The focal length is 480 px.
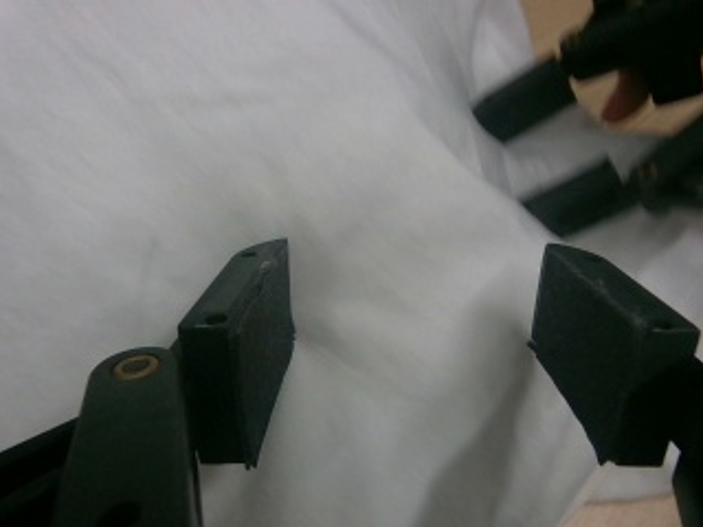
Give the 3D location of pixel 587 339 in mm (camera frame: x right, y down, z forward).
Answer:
(42, 13, 83)

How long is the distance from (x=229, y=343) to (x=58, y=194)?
5.16 inches

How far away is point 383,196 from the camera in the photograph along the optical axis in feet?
0.542

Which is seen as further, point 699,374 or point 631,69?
point 631,69

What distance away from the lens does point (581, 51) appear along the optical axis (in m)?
0.182

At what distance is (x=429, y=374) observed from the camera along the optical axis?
0.448ft

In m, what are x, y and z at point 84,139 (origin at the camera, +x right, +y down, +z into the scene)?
(-0.098, -0.046, 0.178)

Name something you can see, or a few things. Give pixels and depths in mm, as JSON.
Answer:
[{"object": "cloth", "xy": [128, 165], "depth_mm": 174}]

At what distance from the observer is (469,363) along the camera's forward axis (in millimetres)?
135

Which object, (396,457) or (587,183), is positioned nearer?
(396,457)

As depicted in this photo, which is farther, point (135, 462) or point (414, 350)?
point (414, 350)

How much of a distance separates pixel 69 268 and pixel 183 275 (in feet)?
0.119

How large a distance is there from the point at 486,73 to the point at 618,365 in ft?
0.588

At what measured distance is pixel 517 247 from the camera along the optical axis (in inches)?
6.11

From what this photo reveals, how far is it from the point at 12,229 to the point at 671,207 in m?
0.212

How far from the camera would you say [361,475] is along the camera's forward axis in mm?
120

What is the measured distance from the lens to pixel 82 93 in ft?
0.610

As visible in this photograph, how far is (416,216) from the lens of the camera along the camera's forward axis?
16.2 centimetres
